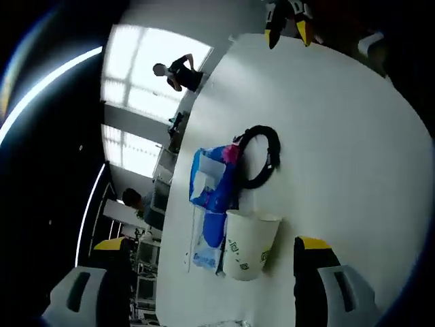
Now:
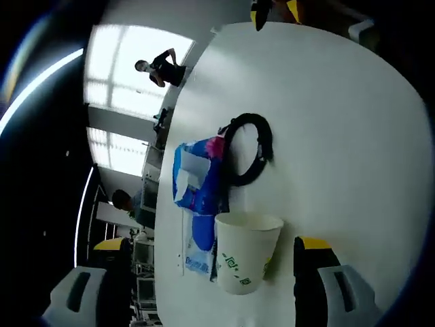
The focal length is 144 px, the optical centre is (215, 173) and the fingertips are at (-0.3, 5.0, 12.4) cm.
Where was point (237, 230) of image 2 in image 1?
[241, 218]
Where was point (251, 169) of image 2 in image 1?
[260, 174]
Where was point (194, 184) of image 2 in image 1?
[209, 185]
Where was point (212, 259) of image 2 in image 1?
[220, 254]
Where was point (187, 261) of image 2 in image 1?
[195, 257]
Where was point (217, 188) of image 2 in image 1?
[230, 190]
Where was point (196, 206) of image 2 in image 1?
[210, 205]
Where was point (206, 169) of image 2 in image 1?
[222, 173]
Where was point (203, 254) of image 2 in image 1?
[211, 250]
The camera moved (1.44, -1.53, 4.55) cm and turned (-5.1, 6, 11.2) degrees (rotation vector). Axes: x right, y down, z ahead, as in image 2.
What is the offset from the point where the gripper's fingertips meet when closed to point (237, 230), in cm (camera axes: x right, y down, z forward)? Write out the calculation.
In image 1: (241, 218)
Lens distortion: small
With the camera's turn undone = (241, 218) rotated by (5.1, -6, -11.2) degrees = (232, 200)
Parallax in y = 200 - 230 = -30 px
Pixels from centre = 200 - 173 = 27 px
Depth = (focal length * move down - pixels from centre * move ahead) / parallax = (144 * (-1.53) - 27 * 4.55) / (-30) = (-220.32 - 122.85) / (-30) = -343.17 / (-30) = 11.4 cm
Right of the camera ≈ 1.9 cm
Down from the camera ≈ 4.8 cm
From the fingertips = (right, down, depth) - fingertips = (1.9, 4.8, 11.4) - (-0.3, 5.0, 12.4) = (2.2, -0.2, -1.0) cm
Between the fingers? maybe
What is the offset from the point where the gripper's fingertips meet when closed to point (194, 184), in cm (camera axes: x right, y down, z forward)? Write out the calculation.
In image 1: (209, 185)
Lens distortion: too large to triangulate
Depth by eye ≈ 23.3 cm
Right of the camera = (x - centre x) * depth / focal length = (194 - 215) * 23.3 / 144 = -3.4 cm
Down from the camera = (y - centre y) * depth / focal length = (184 - 173) * 23.3 / 144 = 1.8 cm
From the fingertips = (right, down, depth) - fingertips = (-3.4, 1.8, 23.3) - (-0.3, 5.0, 12.4) = (-3.1, -3.2, 10.9) cm
Between the fingers? no
